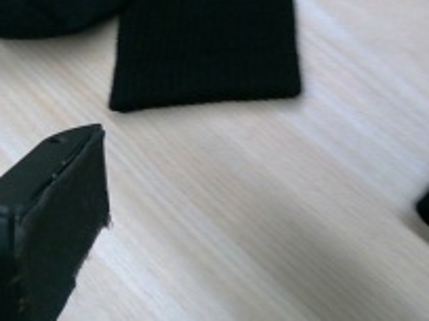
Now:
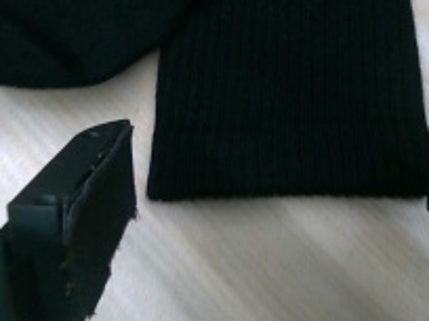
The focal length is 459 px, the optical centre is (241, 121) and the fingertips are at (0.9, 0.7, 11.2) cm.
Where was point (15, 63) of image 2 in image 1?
[19, 20]
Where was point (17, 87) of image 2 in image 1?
[20, 39]
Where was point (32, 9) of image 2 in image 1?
out of view
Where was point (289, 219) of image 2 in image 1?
[208, 120]
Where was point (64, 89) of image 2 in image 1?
[52, 38]
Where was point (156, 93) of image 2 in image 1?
[117, 42]
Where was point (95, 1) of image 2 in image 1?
out of view
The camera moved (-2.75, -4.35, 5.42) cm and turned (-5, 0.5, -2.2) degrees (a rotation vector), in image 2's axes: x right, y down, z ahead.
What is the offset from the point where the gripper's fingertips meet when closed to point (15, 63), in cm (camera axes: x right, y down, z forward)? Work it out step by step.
Match in image 1: (19, 20)
Lens distortion: small
With the camera's turn undone = (19, 20) rotated by (5, -0.5, 2.2) degrees = (13, -32)
Shift in y = -32 - 63 = -95 px
Pixels from centre = -32 - 121 = -153 px
Depth = (focal length * move down - pixels from centre * move ahead) / shift = (459 * (-4.35) - (-153) * 5.42) / (-95) = (-1996.65 - (-829.26)) / (-95) = -1167.39 / (-95) = 12.3 cm
Right of the camera = (x - centre x) * depth / focal length = (15 - 241) * 12.3 / 459 = -6.1 cm
Down from the camera = (y - centre y) * depth / focal length = (63 - 121) * 12.3 / 459 = -1.6 cm
From the fingertips = (right, down, depth) - fingertips = (-6.1, -1.6, 12.3) - (0.9, 0.7, 11.2) = (-7.0, -2.3, 1.1) cm
Would closing now pinch that exact spot? no
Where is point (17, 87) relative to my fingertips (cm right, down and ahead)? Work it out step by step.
Match in image 1: (20, 39)
Lens distortion: small
With the camera's turn undone = (20, 39) rotated by (5, -0.5, 2.2) degrees = (15, -12)
Shift in y = -12 - 87 = -99 px
Pixels from centre = -12 - 121 = -133 px
Depth = (focal length * move down - pixels from centre * move ahead) / shift = (459 * (-4.35) - (-133) * 5.42) / (-99) = (-1996.65 - (-720.86)) / (-99) = -1275.79 / (-99) = 12.9 cm
Right of the camera = (x - centre x) * depth / focal length = (17 - 241) * 12.9 / 459 = -6.3 cm
Down from the camera = (y - centre y) * depth / focal length = (87 - 121) * 12.9 / 459 = -1.0 cm
From the fingertips = (right, down, depth) - fingertips = (-6.3, -1.0, 12.9) - (0.9, 0.7, 11.2) = (-7.2, -1.7, 1.7) cm
Would closing now pinch that exact spot? no
